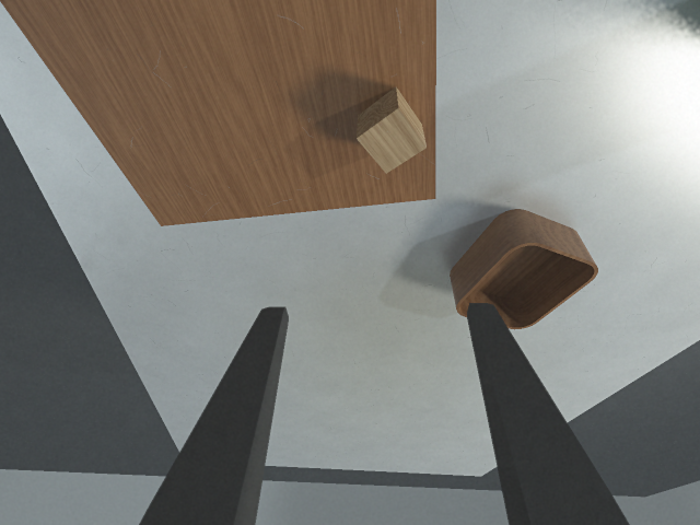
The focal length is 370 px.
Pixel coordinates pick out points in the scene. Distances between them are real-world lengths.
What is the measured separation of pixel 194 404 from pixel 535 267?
0.495m

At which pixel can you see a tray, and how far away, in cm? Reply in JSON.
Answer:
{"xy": [524, 270], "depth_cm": 31.1}

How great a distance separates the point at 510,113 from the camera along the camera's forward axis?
0.707ft

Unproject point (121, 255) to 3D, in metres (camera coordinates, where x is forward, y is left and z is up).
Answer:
(0.323, 0.189, 0.006)

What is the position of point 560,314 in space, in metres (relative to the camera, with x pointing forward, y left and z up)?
(0.360, -0.218, -0.053)

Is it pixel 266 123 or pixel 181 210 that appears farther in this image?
pixel 181 210

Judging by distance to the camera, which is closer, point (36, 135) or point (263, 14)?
point (263, 14)

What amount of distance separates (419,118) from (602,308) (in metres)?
0.283

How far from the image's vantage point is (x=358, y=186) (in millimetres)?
259

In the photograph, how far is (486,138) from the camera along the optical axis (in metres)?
0.228

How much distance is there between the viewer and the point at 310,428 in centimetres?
60.9

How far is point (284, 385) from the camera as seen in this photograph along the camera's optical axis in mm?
495

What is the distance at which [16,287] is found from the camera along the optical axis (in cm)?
164.0

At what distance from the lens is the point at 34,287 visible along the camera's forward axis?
5.368 feet

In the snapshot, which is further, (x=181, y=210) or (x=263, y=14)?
(x=181, y=210)

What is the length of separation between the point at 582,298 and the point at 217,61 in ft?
1.173

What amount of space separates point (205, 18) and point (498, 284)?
0.944 ft

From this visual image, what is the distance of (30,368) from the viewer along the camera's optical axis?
2174mm

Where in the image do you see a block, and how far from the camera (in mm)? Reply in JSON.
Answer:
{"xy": [391, 131], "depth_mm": 199}
